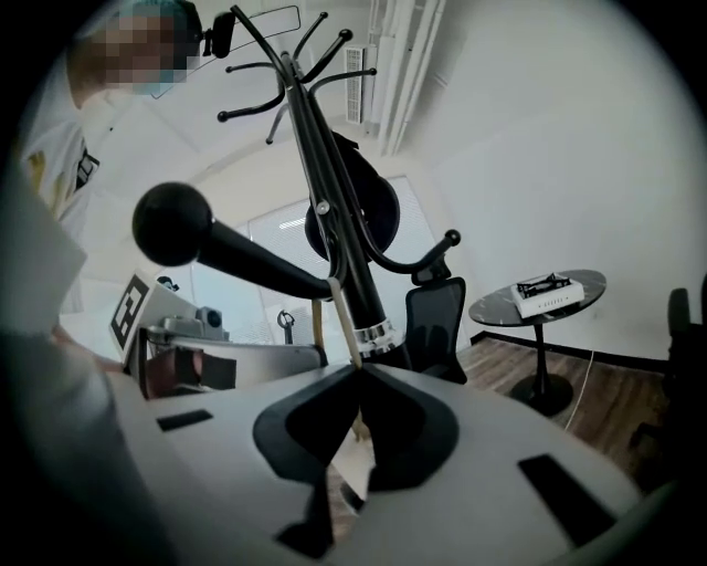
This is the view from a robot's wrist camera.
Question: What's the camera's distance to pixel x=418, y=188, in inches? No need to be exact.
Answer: ~77in

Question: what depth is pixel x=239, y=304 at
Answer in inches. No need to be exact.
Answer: ~71in

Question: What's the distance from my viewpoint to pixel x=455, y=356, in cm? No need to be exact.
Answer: ~75cm

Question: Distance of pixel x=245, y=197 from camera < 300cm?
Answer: Yes

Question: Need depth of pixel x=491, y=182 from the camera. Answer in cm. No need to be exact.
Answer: ~114cm

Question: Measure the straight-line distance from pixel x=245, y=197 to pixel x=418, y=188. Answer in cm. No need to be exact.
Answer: ~233cm

